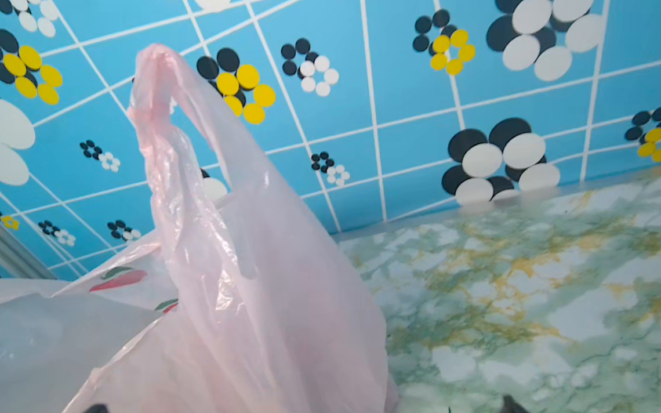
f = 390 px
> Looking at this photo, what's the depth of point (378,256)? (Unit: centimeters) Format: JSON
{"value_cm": 60.2}
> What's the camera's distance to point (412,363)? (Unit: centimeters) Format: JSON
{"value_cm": 46.9}
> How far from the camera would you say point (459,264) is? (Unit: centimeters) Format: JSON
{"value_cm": 54.6}
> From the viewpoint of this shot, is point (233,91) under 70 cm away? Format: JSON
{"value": true}
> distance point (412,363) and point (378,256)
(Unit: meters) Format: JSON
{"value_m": 0.169}
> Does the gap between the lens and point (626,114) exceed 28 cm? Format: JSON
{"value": true}
